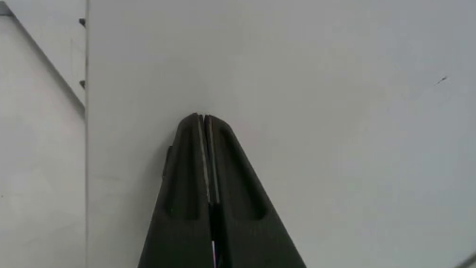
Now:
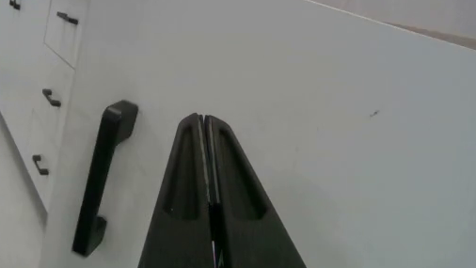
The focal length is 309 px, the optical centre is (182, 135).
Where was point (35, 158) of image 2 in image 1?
[81, 83]
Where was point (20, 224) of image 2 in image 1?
[79, 140]
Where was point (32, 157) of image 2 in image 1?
[79, 83]
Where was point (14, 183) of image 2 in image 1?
[65, 108]
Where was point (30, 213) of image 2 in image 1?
[85, 131]
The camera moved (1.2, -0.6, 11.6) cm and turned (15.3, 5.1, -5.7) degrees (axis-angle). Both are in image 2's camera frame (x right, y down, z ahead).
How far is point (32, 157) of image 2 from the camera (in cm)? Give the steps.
Same point in image 1: (79, 83)
Lens distortion: small
With the camera's turn undone = (79, 83) rotated by (-15.3, -5.1, 5.7) degrees = (51, 154)
Shift in x = 51 - 32 = 19 px
Pixels from centre = 51 - 182 = -131 px
Depth = (focal length * move right - pixels from centre * move ahead) / shift = (309 * 1.2 - (-131) * 11.6) / 19 = (370.8 - (-1519.6)) / 19 = 1890.4 / 19 = 99.5 cm
